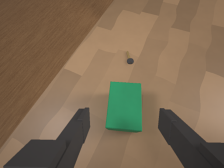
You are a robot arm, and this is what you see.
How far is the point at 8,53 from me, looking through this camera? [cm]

156.7 centimetres.

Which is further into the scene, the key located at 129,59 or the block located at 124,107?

The key.

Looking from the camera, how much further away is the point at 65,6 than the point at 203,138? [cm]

175.8 centimetres.

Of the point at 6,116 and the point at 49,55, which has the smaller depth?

The point at 6,116.

